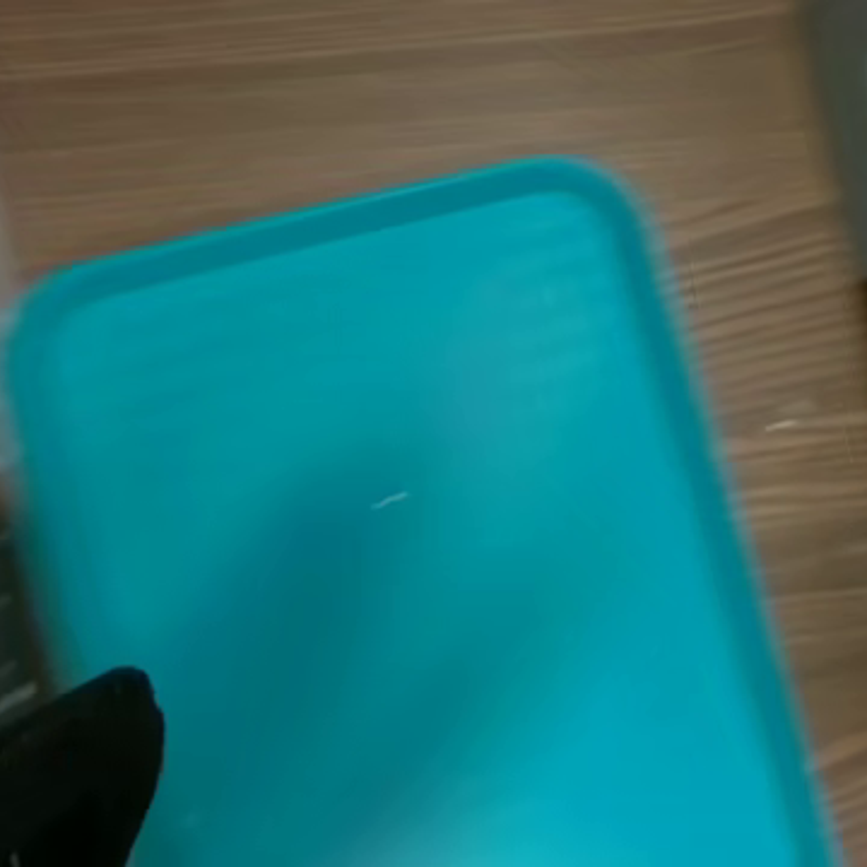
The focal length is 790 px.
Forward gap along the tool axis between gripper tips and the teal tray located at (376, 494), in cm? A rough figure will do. ~25cm
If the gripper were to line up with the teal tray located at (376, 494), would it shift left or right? Left
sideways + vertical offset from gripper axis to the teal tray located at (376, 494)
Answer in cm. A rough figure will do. 7cm to the left and 12cm down
